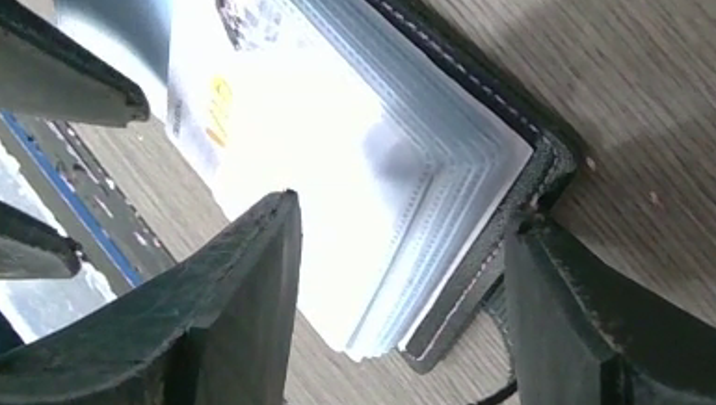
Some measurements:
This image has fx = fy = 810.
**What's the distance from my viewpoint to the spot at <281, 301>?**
133 millimetres

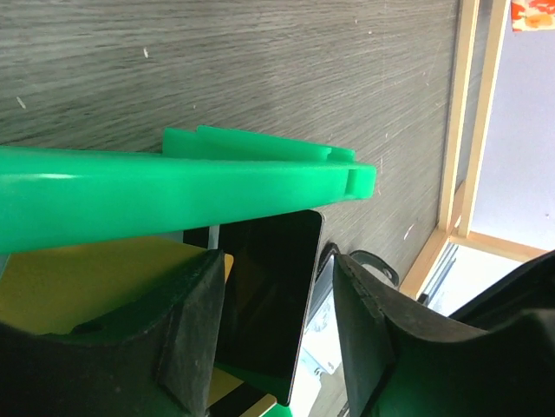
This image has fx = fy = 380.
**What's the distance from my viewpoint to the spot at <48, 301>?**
98 millimetres

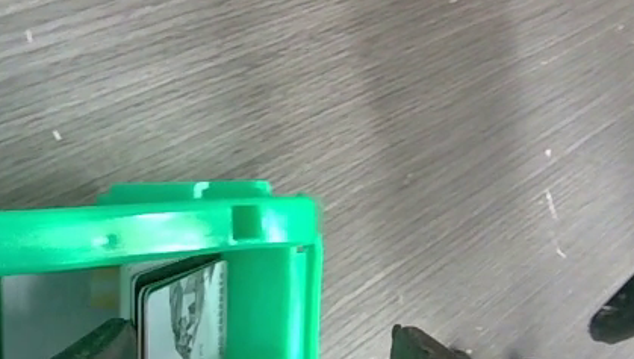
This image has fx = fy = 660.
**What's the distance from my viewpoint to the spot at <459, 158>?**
284 millimetres

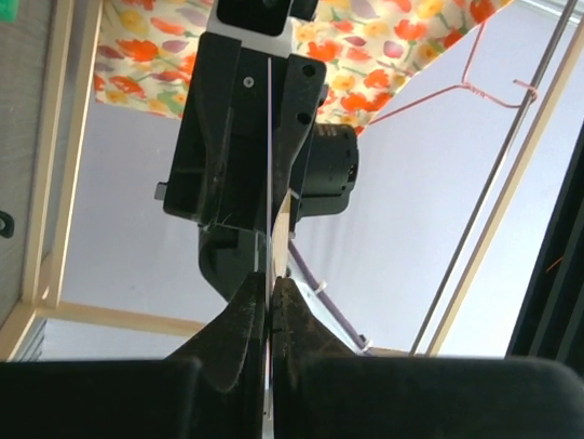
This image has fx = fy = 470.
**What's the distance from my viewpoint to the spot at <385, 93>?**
585 millimetres

